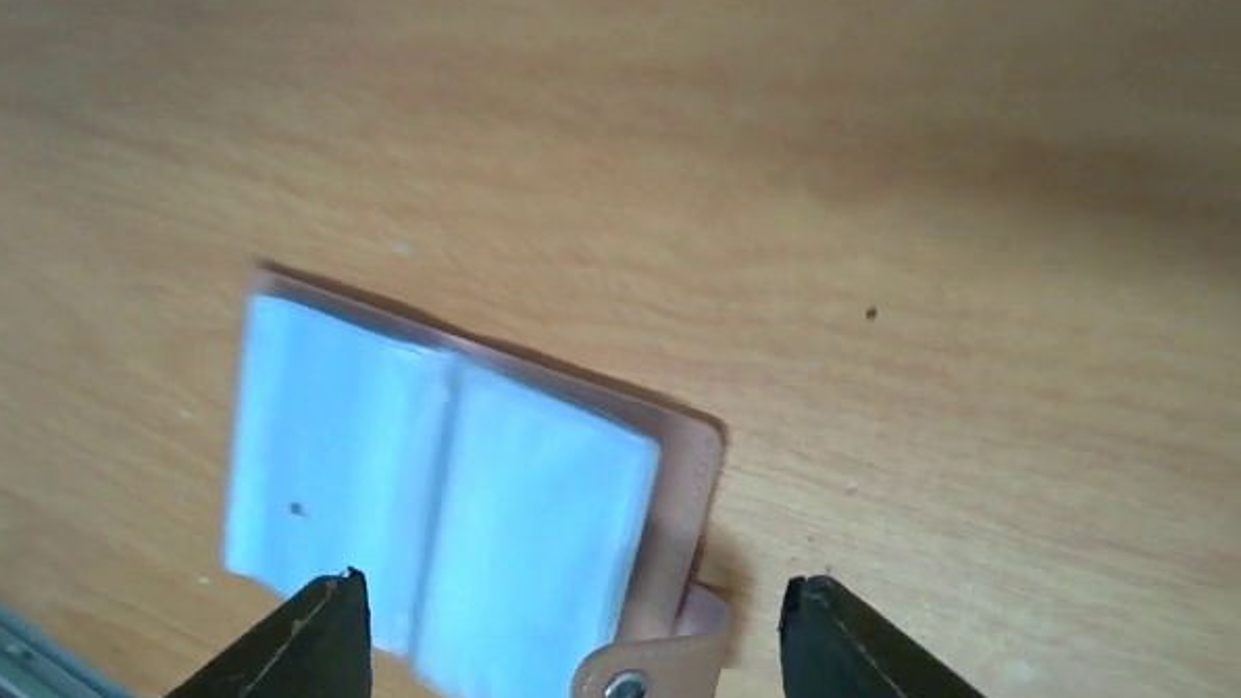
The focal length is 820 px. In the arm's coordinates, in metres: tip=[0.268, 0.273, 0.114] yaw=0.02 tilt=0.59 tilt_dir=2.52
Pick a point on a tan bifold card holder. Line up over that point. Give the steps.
Tan bifold card holder: pixel (654, 674)
Where the gripper would land: (791, 435)
Offset right in the picture ≈ -0.021 m
Offset up in the picture ≈ -0.050 m
Picture right, in the arm's axes = (cos(yaw), sin(yaw)) = (cos(0.02), sin(0.02)) = (1.000, 0.020)
Picture up, in the arm's axes = (-sin(yaw), cos(yaw)) = (-0.020, 1.000)
Move = offset right × picture right + offset up × picture up = -0.021 × (1.000, 0.020) + (-0.050) × (-0.020, 1.000) = (-0.020, -0.050) m
New position = tip + move = (0.268, 0.273) + (-0.020, -0.050) = (0.248, 0.223) m
Distance to move = √((-0.020)² + (-0.050)²) = 0.054 m
Lined up before moving (within 0.02 m)? 0.054 ≥ 0.02, so no
